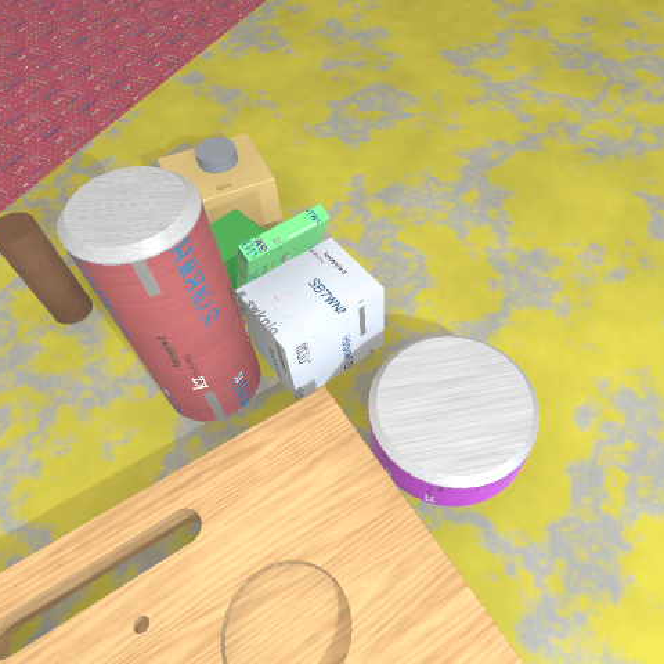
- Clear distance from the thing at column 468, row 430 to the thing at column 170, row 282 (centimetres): 6.6
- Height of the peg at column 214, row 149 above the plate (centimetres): 0.9
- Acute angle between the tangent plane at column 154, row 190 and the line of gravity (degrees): 90
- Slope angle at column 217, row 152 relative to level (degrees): 1
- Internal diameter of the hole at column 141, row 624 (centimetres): 0.7
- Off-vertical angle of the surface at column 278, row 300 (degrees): 90
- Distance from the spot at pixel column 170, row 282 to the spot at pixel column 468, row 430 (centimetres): 14.7
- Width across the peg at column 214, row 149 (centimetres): 2.7
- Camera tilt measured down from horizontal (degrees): 54
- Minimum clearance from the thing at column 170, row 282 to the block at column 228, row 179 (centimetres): 8.7
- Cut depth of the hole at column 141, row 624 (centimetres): 0.6
